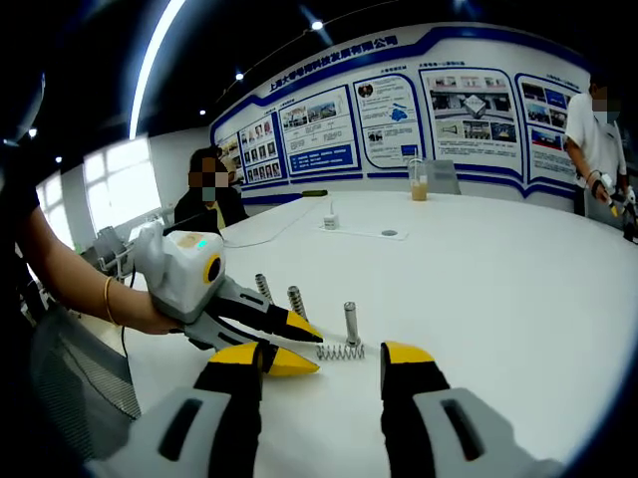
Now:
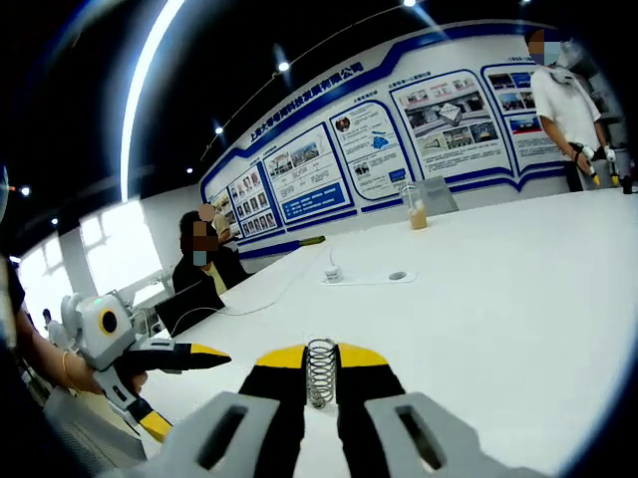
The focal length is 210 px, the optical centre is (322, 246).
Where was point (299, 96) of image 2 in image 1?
[327, 55]
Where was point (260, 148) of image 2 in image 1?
[278, 99]
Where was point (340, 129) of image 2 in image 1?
[361, 95]
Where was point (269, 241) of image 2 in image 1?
[272, 190]
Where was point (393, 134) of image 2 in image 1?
[413, 111]
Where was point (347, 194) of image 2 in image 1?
[356, 157]
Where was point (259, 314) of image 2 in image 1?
[255, 247]
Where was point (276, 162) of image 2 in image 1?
[291, 115]
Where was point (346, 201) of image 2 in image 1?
[354, 164]
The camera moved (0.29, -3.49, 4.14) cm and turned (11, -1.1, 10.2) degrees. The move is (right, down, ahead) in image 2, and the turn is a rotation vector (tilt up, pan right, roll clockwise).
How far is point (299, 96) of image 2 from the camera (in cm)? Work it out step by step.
Match in image 1: (327, 55)
Lens distortion: too large to triangulate
Depth ≈ 216.2 cm
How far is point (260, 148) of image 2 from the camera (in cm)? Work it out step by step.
Match in image 1: (278, 99)
Lens distortion: too large to triangulate
Depth ≈ 283.6 cm
